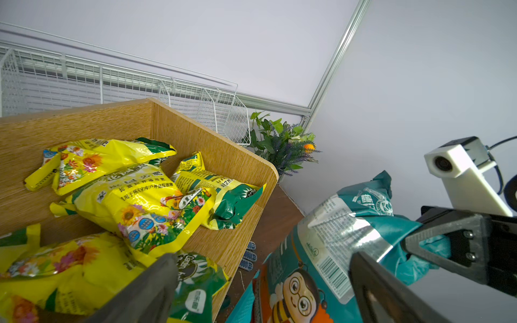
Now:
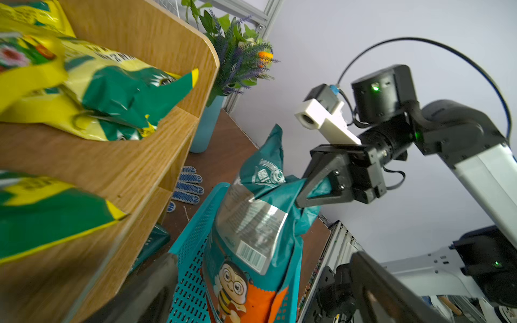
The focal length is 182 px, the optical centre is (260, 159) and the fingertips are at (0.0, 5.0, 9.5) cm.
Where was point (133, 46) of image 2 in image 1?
[231, 170]
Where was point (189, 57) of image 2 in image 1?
[261, 175]
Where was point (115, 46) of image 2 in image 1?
[222, 170]
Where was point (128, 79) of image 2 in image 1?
[233, 197]
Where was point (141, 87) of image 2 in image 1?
[238, 200]
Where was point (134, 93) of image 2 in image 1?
[235, 204]
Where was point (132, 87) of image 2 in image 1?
[235, 201]
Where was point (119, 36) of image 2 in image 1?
[225, 165]
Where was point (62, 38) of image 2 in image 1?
[207, 178]
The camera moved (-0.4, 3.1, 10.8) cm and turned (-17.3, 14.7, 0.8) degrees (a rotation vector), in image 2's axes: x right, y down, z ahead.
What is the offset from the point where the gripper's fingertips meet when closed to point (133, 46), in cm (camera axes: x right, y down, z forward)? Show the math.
Match in image 1: (231, 170)
Lens distortion: small, but non-square pixels can throw off triangulation
Estimated depth ≈ 17.8 cm
Right of the camera ≈ -12.4 cm
Down from the camera ≈ -10.3 cm
From the fingertips = (right, down, depth) - fingertips = (-12.4, -10.3, 17.8) - (0.0, 5.0, 9.5) = (-12.4, -15.3, 8.3) cm
Would closing now pinch that exact spot? no
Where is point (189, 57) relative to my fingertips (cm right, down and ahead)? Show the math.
Match in image 1: (261, 175)
Lens distortion: small, but non-square pixels can throw off triangulation
Estimated depth ≈ 18.6 cm
Right of the camera ≈ -7.3 cm
Down from the camera ≈ -9.8 cm
From the fingertips = (right, down, depth) - fingertips = (-7.3, -9.8, 18.6) - (0.0, 5.0, 9.5) = (-7.3, -14.8, 9.1) cm
Would closing now pinch that exact spot? no
